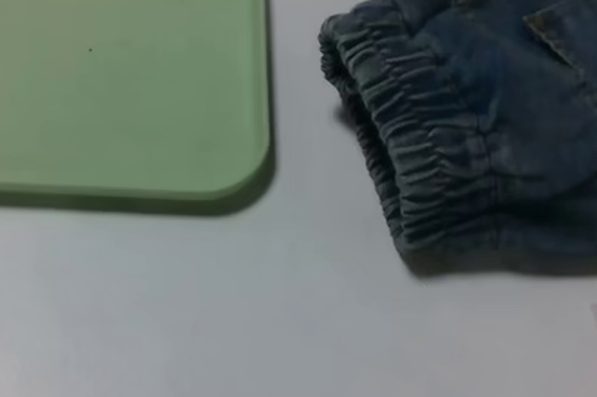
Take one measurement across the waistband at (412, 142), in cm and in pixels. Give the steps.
Physical size ≈ 11.5 cm
Opposite edges: (382, 0), (436, 249)
Size in the image = √((436 − 382)² + (249 − 0)²) = 255 px
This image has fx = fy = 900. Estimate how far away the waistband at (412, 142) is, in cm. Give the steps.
Depth = focal length × physical size / size in the image = 900 × 11.5 / 255 = 40.6 cm
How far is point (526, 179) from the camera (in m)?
0.375
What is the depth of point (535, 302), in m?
0.392
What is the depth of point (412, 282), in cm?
39.3
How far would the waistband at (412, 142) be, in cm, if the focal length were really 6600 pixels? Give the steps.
Depth = focal length × physical size / size in the image = 6600 × 11.5 / 255 = 297.6 cm
